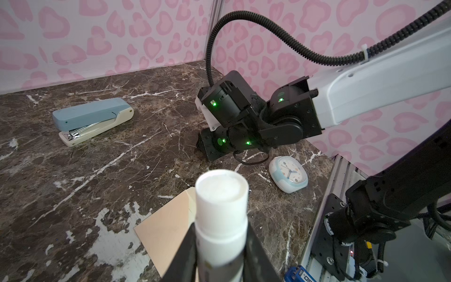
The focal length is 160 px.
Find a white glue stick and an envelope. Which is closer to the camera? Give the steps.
White glue stick: at (221, 186), depth ≈ 6.8 cm
Envelope: at (162, 230), depth ≈ 28.8 cm
Compare the depths: 6.8 < 28.8
Closer to the camera: white glue stick
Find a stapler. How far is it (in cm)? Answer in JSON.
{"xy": [82, 120], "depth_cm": 32.6}
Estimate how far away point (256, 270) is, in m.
0.060
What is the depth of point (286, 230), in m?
0.359
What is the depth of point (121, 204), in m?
0.298
